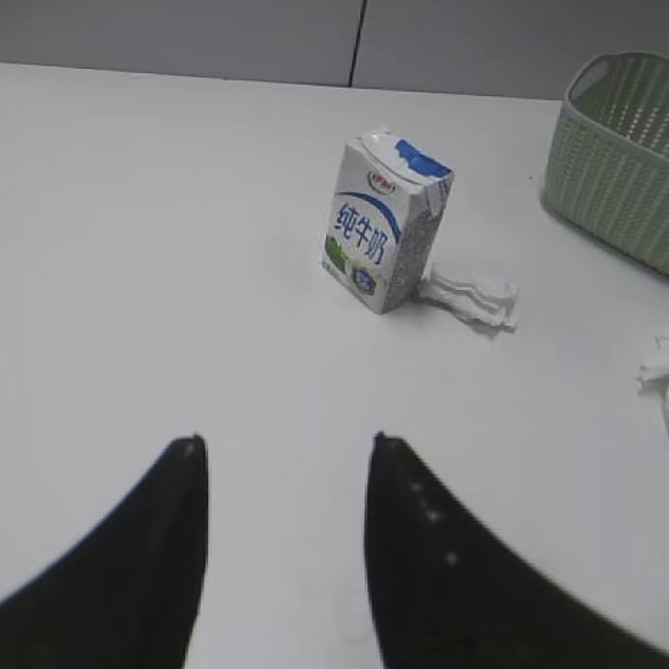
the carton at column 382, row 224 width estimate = 7.2 centimetres.
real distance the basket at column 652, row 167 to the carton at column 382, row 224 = 20.3 centimetres.
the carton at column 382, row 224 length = 11.2 centimetres.
